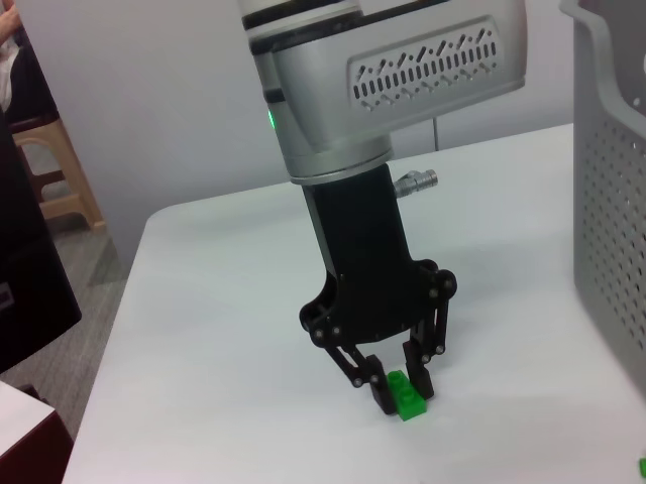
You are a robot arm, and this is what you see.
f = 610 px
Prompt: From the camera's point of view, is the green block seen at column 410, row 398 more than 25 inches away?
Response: No.

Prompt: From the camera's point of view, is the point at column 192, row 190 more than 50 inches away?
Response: No.

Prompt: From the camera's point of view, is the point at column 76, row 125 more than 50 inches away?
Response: No.

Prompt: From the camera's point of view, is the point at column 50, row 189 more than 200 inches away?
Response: No.

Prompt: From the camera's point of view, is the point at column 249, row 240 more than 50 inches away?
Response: No.

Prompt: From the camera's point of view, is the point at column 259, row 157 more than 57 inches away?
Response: No.

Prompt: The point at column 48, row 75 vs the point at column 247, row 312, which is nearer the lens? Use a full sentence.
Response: The nearer to the camera, of the point at column 48, row 75 and the point at column 247, row 312, is the point at column 247, row 312.

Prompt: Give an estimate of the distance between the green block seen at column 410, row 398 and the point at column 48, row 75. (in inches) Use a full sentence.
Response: The distance separating the green block seen at column 410, row 398 and the point at column 48, row 75 is roughly 19.2 inches.

